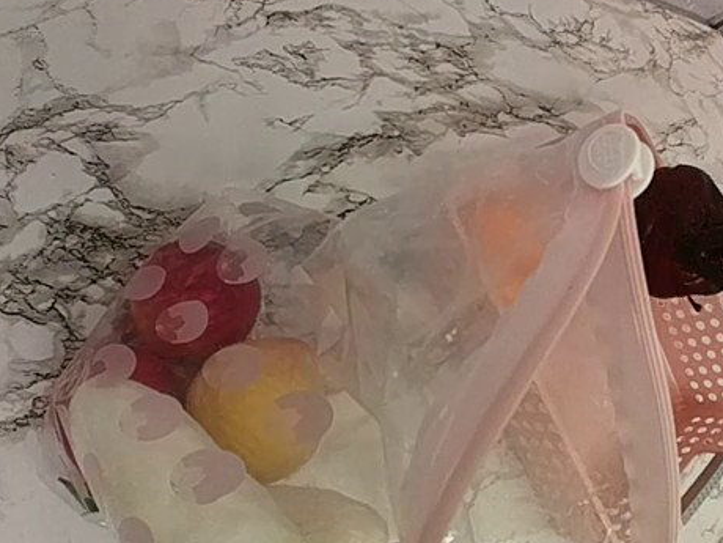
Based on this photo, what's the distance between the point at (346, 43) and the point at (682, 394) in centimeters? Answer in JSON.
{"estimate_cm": 43.7}
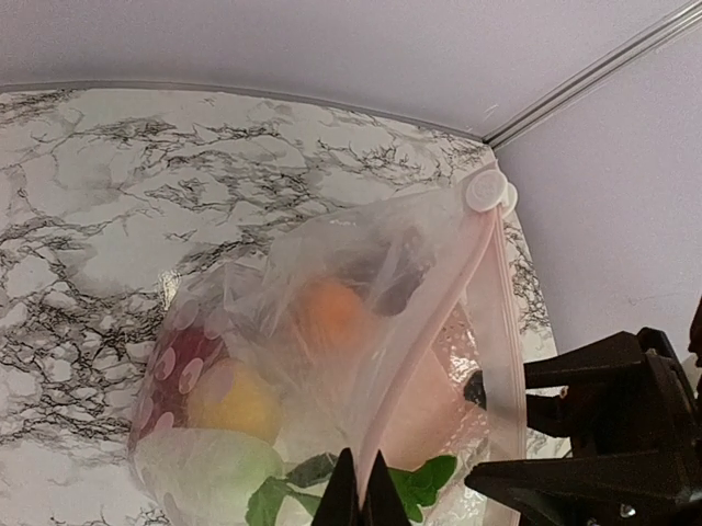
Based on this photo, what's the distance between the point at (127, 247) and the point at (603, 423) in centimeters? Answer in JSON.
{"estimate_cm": 41.4}
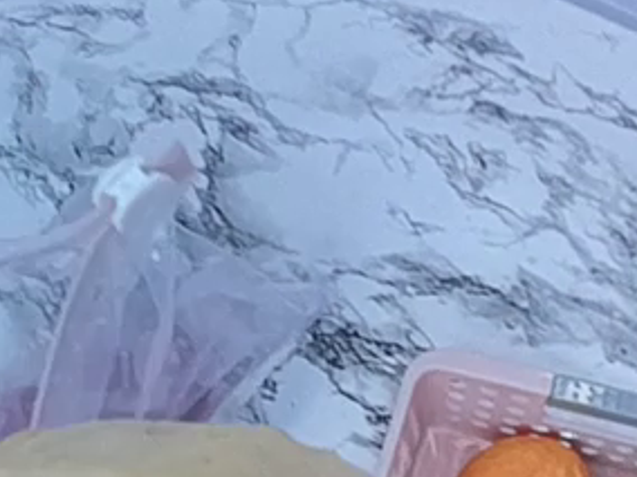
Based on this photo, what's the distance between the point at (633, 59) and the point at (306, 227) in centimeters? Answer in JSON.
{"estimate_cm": 25.6}
